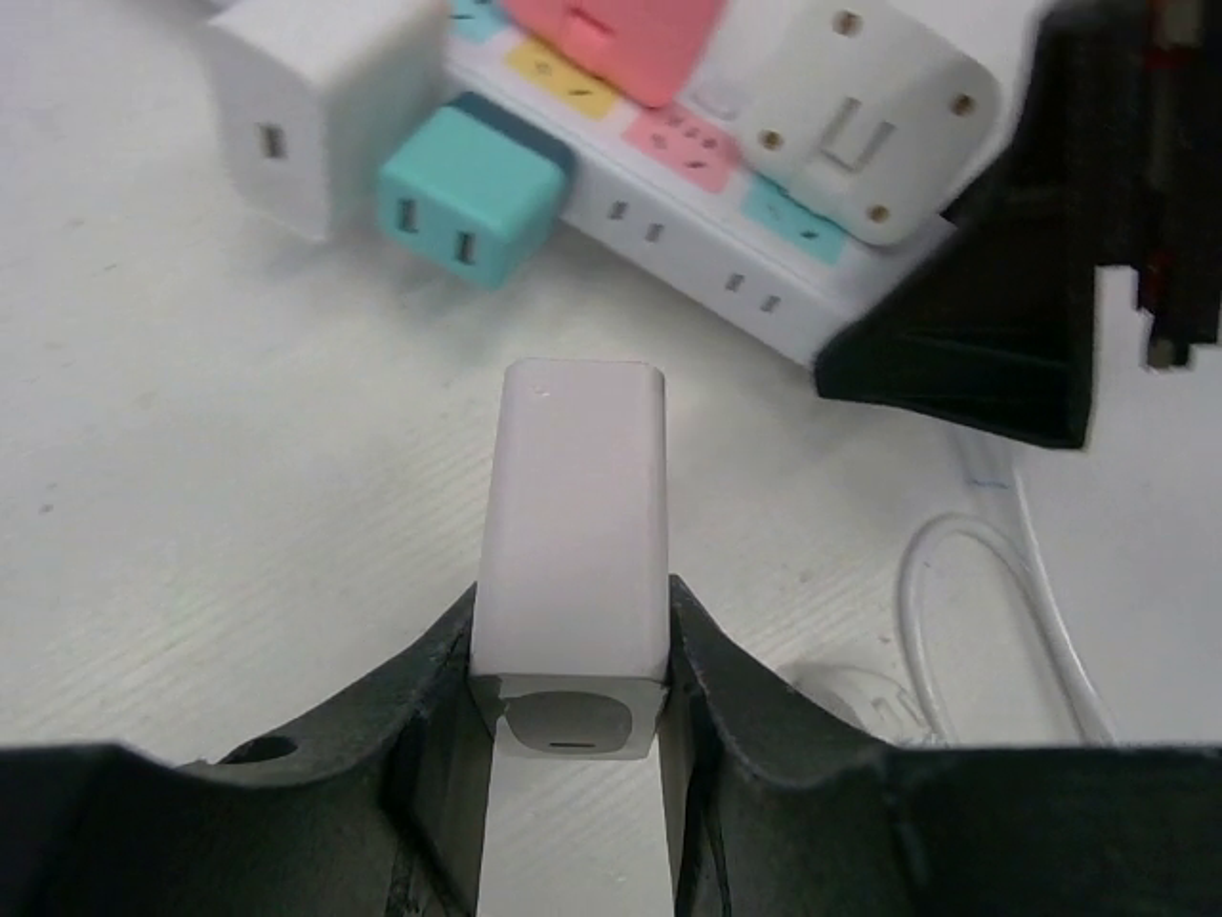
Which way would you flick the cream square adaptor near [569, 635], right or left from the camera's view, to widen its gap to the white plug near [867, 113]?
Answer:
left
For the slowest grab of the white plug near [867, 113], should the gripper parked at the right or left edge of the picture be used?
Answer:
left
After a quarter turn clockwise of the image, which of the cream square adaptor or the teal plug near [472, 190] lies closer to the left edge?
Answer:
the cream square adaptor
